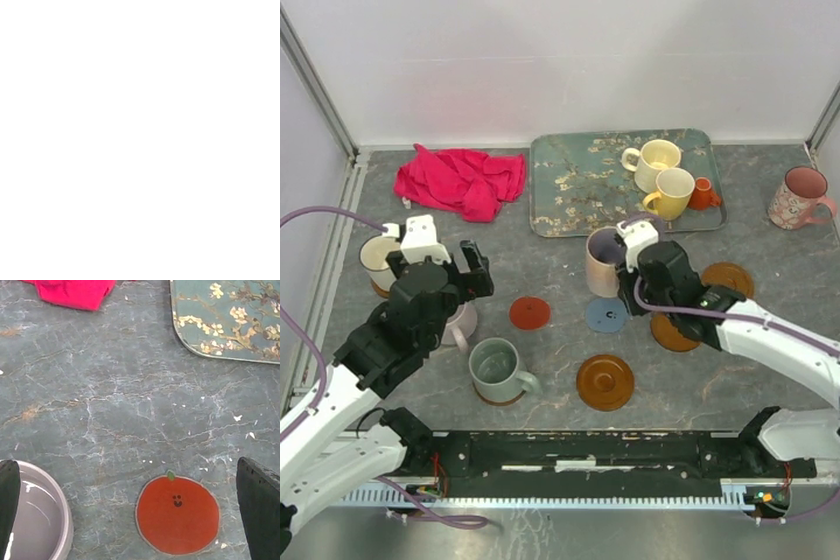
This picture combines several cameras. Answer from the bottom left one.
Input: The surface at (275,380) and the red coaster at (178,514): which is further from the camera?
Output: The surface at (275,380).
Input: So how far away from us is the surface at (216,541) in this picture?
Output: 37.7 centimeters.
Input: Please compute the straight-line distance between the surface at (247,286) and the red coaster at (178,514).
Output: 31.9 centimeters.
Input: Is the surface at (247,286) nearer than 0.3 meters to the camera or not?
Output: No.
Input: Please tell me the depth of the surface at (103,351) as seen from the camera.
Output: 42.9 centimeters.
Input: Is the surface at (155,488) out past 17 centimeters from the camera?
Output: Yes.
